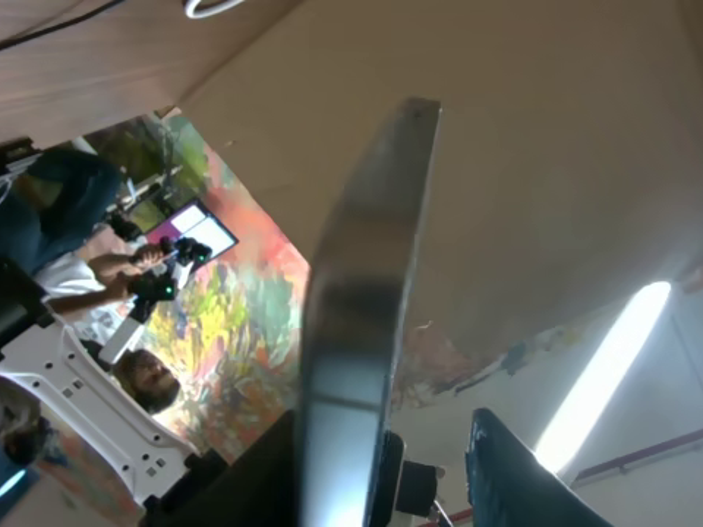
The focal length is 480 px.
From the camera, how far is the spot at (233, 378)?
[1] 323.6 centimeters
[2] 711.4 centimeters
1
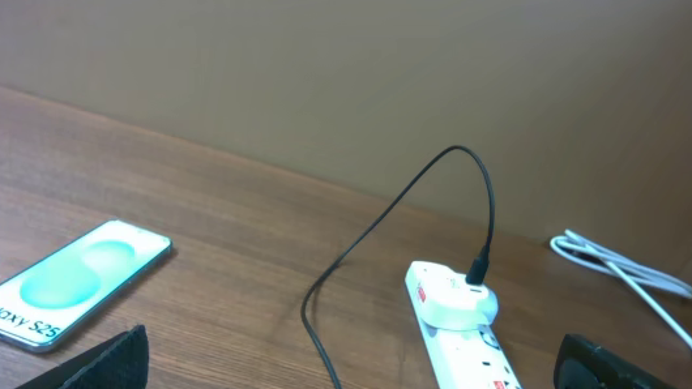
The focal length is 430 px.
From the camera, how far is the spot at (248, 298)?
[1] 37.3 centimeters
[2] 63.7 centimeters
1
